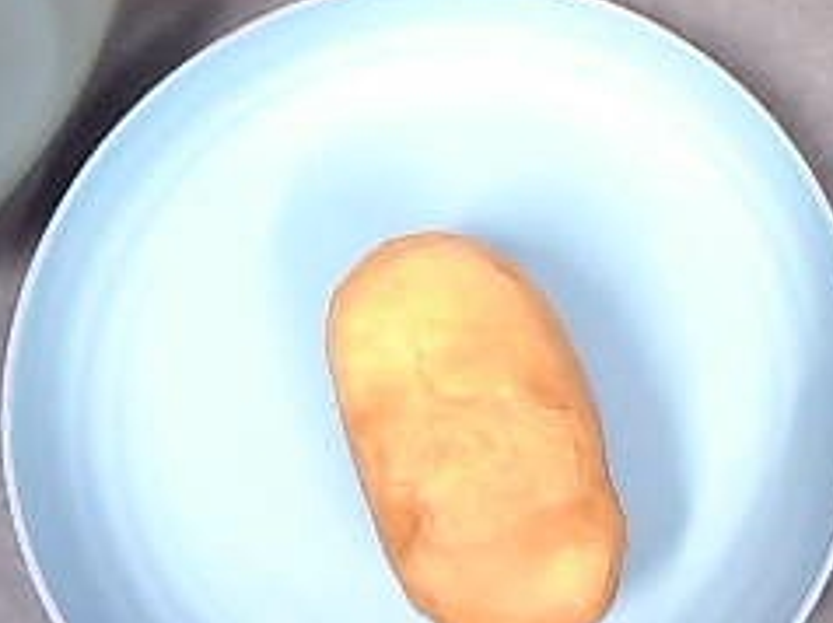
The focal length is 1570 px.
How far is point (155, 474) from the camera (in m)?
0.375
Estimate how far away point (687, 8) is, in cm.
41.8
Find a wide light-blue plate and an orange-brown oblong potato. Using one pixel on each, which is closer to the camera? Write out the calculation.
Wide light-blue plate: at (187, 509), depth ≈ 37.2 cm
Orange-brown oblong potato: at (470, 442), depth ≈ 32.1 cm
Depths: 32.1 < 37.2
Closer to the camera: orange-brown oblong potato
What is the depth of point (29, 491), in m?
0.357
